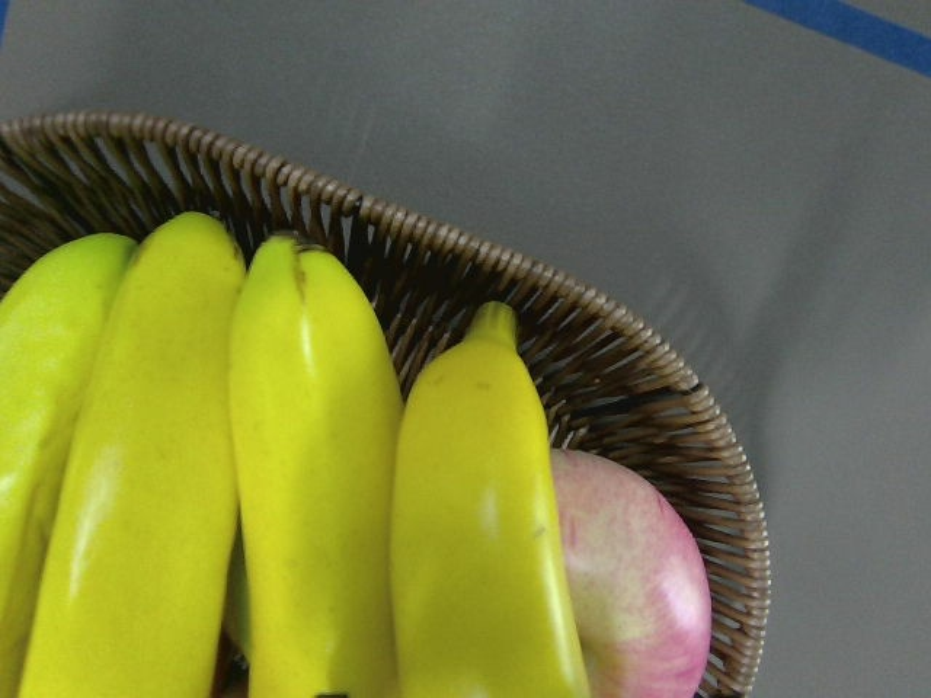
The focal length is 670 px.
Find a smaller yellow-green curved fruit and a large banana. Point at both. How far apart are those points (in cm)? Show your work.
Smaller yellow-green curved fruit: at (480, 589), depth ≈ 12.5 cm
Large banana: at (134, 580), depth ≈ 14.2 cm
Difference across the image ≈ 7.3 cm
Depth difference = 14.2 - 12.5 = 1.7 cm
Distance = √(difference across the image² + depth difference²) = √(7.3² + 1.7²) = 7.5 cm
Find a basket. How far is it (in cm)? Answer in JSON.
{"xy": [82, 173], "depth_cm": 20.0}
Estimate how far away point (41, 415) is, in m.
0.160
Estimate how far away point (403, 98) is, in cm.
21.7
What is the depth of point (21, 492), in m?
0.155
